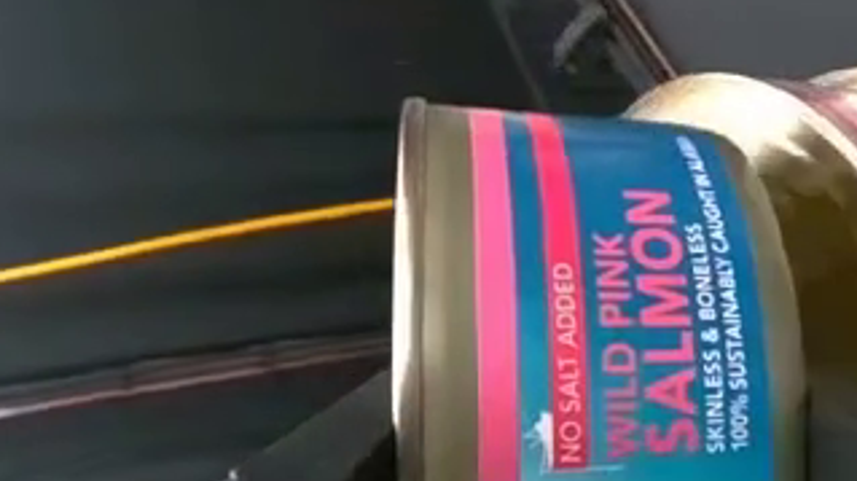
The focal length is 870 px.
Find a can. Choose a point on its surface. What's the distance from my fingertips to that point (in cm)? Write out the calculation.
Where the fingertips would meet: pixel (608, 415), depth ≈ 11.0 cm
Can: pixel (603, 385), depth ≈ 8.6 cm
Ahead = object depth - fingertip depth = 8.6 - 11.0 = -2.4 cm
Right of the fingertips ≈ -0.3 cm
Down from the fingertips ≈ -0.7 cm
Total distance = √(ahead² + right² + down²) = √((-2.4)² + (-0.3)² + (-0.7)²) = 2.5 cm
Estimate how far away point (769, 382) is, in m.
0.091
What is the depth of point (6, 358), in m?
1.593
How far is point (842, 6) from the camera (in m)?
0.501
